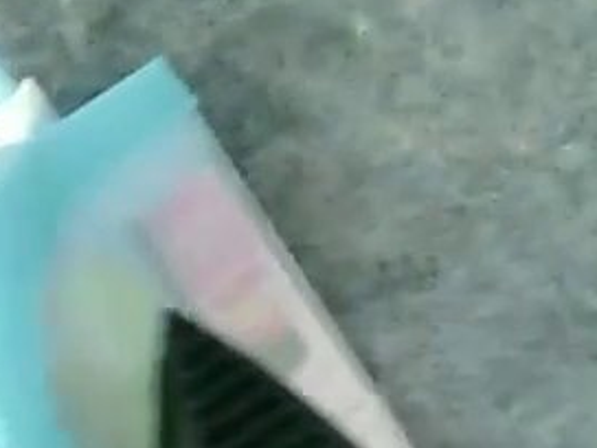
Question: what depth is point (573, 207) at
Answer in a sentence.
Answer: The camera is 18.7 centimetres from point (573, 207).

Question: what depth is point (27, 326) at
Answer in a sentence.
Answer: The camera is 9.6 centimetres from point (27, 326).

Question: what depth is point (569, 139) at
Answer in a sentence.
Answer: The camera is 18.6 centimetres from point (569, 139).

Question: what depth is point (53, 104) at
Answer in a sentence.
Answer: The camera is 16.7 centimetres from point (53, 104).

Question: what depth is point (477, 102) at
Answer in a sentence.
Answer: The camera is 18.2 centimetres from point (477, 102).

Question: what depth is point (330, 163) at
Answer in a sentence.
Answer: The camera is 17.8 centimetres from point (330, 163).

